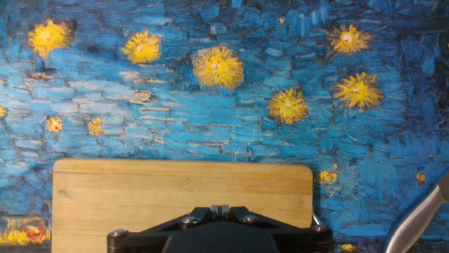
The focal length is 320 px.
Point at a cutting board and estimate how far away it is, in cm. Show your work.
Location: (128, 194)
Endpoints: (52, 205), (311, 205)
Size in pixels = 311 - 52 = 259 px
Real size ~ 33.4 cm
Distance = focal length * real size / size in pixels = 320 * 33.4 / 259 = 41.3 cm
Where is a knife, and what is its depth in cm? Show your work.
Location: (407, 232)
Endpoints: (412, 208), (429, 223)
Size in pixels = sqrt((429 - 412)**2 + (223 - 208)**2) = 23 px
Real size ~ 2.8 cm
Distance = focal length * real size / size in pixels = 320 * 2.8 / 23 = 39.0 cm
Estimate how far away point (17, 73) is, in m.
0.422
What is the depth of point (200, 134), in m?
0.425
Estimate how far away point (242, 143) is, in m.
0.425
